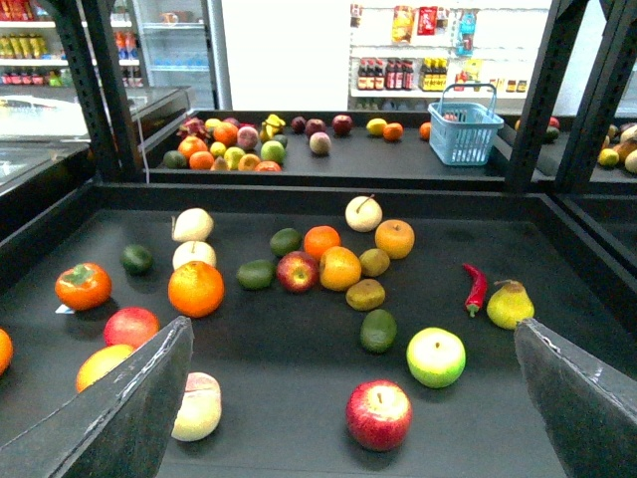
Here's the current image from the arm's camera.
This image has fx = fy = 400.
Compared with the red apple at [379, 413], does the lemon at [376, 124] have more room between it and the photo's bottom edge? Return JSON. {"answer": "yes"}
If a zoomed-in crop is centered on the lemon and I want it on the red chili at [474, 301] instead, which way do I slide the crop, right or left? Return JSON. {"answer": "right"}
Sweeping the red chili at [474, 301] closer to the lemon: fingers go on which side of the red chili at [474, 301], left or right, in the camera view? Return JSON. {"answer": "right"}
